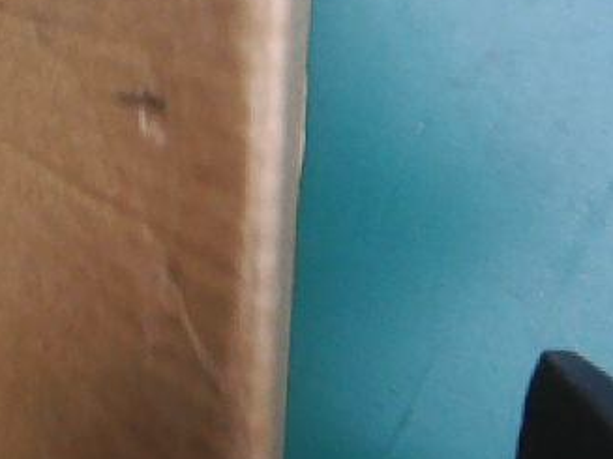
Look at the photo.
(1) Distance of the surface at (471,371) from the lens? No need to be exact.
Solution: It's about 209 mm away.
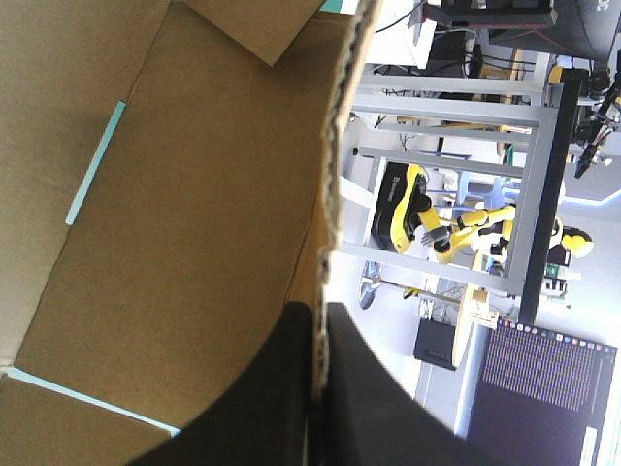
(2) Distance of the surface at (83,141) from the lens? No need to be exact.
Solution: It's about 287 mm away.
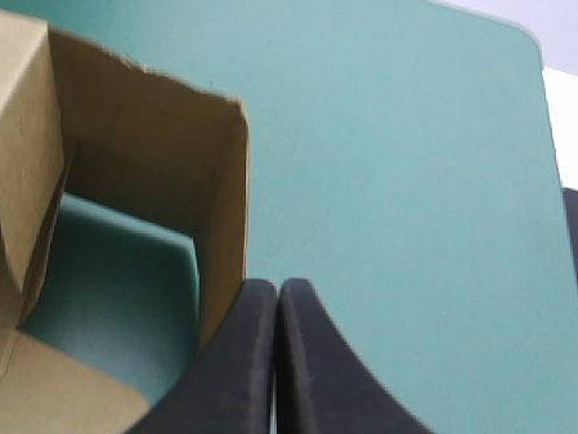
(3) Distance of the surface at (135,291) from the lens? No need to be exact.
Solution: It's about 454 mm away.
